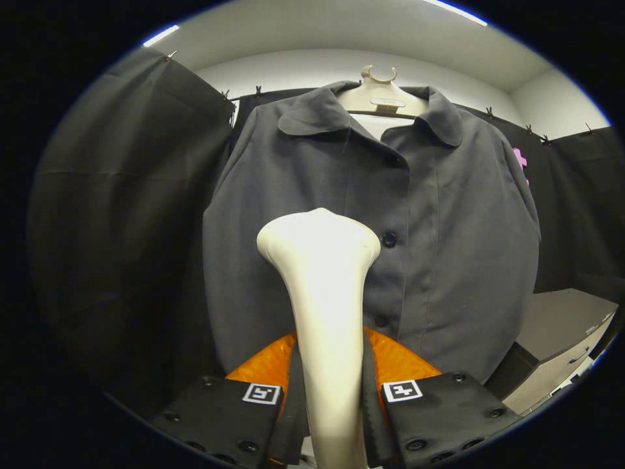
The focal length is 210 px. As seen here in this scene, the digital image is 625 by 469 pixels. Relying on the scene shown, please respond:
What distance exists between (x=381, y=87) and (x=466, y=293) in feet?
1.221

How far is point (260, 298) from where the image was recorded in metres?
0.228

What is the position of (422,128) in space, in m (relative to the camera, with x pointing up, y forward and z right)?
(0.155, 0.209, 0.133)

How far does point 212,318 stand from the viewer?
220 mm

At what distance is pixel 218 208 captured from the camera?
0.748 feet

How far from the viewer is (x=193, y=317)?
2.475ft

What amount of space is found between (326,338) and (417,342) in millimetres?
170

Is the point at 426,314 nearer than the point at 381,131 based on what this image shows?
Yes

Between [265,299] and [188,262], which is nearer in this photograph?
[265,299]

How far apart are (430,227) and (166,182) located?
830mm

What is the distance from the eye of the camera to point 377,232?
0.219 metres

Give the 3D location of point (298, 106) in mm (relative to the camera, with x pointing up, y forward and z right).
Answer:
(211, 254, -25)

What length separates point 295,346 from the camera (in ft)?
0.353

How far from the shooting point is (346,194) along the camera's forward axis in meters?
0.228

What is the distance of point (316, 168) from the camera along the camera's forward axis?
0.235 metres

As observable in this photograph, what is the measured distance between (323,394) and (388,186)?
22.3 cm

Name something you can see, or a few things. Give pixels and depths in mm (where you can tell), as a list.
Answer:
- dark grey buttoned jacket (445, 221): 207 mm
- pale hanger (382, 98)
- white garment steamer (321, 286): 115 mm
- grey cabinet (562, 338)

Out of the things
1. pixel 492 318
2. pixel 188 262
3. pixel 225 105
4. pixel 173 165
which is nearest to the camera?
pixel 492 318
